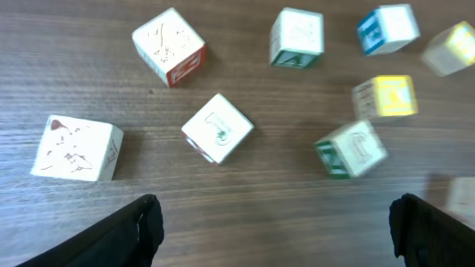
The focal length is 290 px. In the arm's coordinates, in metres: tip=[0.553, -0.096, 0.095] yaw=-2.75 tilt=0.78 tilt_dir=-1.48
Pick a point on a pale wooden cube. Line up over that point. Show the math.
Pale wooden cube: pixel (351, 151)
Spot straight below the gripper: (235, 199)
Error right in the picture ≈ 0.070 m
Error up in the picture ≈ 0.031 m
Picture right, in the arm's axes = (cos(yaw), sin(yaw)) = (cos(-2.75), sin(-2.75)) = (-0.924, -0.382)
Picture up, in the arm's axes = (-sin(yaw), cos(yaw)) = (0.382, -0.924)
Move = error right * picture right + error up * picture up = 0.070 * (-0.924, -0.382) + 0.031 * (0.382, -0.924) = (-0.053, -0.055) m
Goal = tip + move = (0.553, -0.096) + (-0.053, -0.055) = (0.500, -0.151) m
Length of the move = sqrt((-0.053)^2 + (-0.055)^2) = 0.076 m
Lined up before the move (within 0.02 m)? 0.076 >= 0.02, so no
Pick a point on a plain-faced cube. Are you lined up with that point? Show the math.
Plain-faced cube: pixel (295, 36)
Spot straight below the gripper: (235, 199)
Error right in the picture ≈ 0.031 m
Error up in the picture ≈ 0.107 m
Picture right, in the arm's axes = (cos(yaw), sin(yaw)) = (cos(-2.75), sin(-2.75)) = (-0.924, -0.382)
Picture up, in the arm's axes = (-sin(yaw), cos(yaw)) = (0.382, -0.924)
Move = error right * picture right + error up * picture up = 0.031 * (-0.924, -0.382) + 0.107 * (0.382, -0.924) = (0.012, -0.111) m
Goal = tip + move = (0.553, -0.096) + (0.012, -0.111) = (0.565, -0.207) m
Length of the move = sqrt(0.012^2 + (-0.111)^2) = 0.112 m
Lined up (within 0.02 m)? 0.112 >= 0.02, so no
